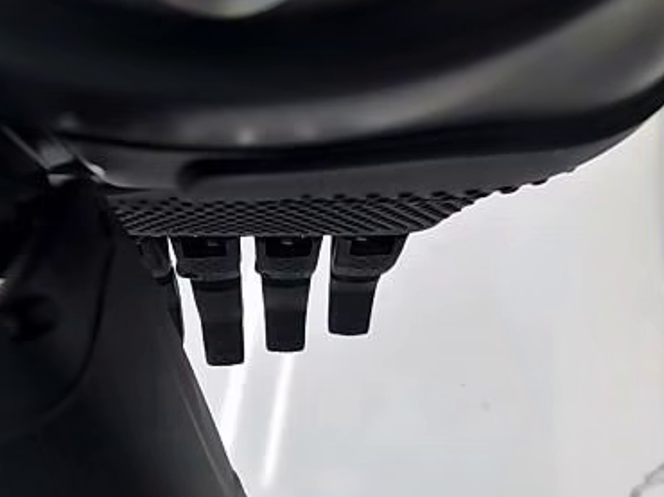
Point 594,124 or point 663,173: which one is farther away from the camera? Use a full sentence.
Comparing point 663,173 and point 594,124, the more distant object is point 663,173.
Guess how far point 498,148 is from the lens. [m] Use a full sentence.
The z-distance from the camera to point 498,148 is 0.068 m.
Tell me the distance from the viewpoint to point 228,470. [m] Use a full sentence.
The camera sees point 228,470 at a depth of 0.081 m.
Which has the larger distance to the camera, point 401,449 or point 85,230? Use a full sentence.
Of point 401,449 and point 85,230, the one with the larger depth is point 401,449.
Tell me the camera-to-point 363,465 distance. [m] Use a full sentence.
The camera sees point 363,465 at a depth of 0.410 m.
